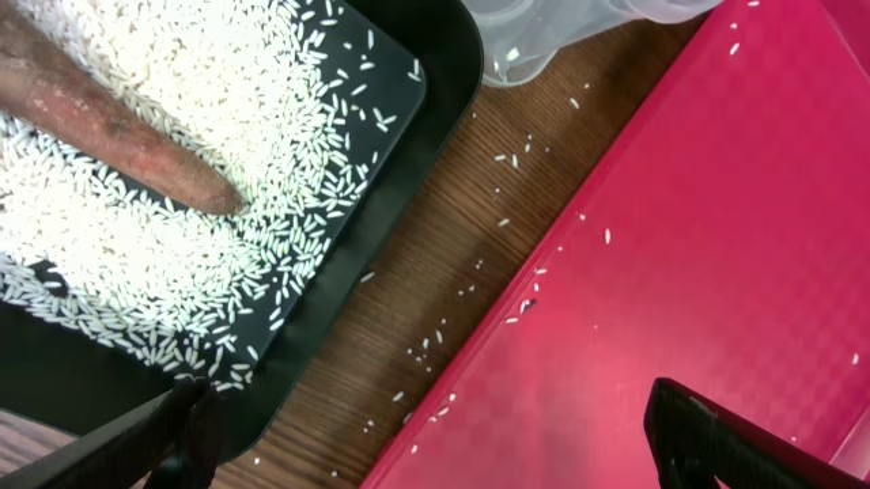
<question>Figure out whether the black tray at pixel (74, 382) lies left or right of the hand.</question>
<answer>left</answer>
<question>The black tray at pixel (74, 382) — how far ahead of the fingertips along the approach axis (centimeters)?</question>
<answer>4.6</answer>
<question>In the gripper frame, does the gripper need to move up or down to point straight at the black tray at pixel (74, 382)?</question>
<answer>down</answer>
